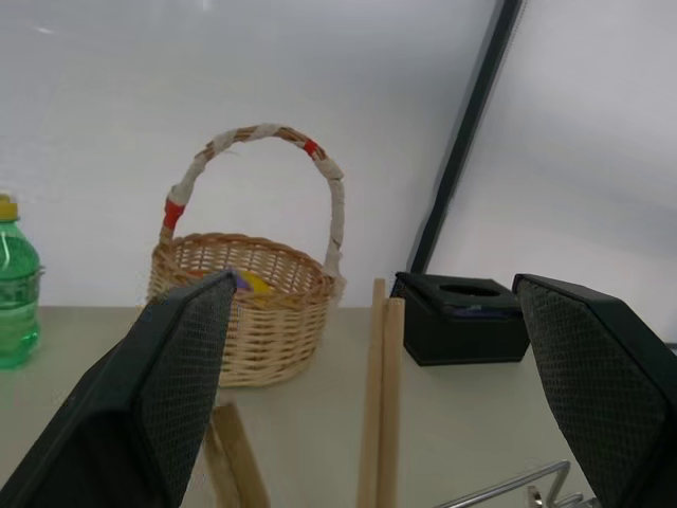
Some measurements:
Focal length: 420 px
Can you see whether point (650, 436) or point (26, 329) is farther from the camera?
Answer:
point (26, 329)
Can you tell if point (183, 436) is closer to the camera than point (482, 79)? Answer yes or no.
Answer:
yes
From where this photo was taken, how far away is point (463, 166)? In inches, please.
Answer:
around 34.4 inches
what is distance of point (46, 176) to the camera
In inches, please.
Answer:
around 23.6 inches
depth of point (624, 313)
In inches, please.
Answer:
around 2.9 inches
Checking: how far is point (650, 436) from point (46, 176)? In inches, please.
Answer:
around 28.6 inches
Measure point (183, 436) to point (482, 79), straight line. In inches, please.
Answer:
around 34.7 inches
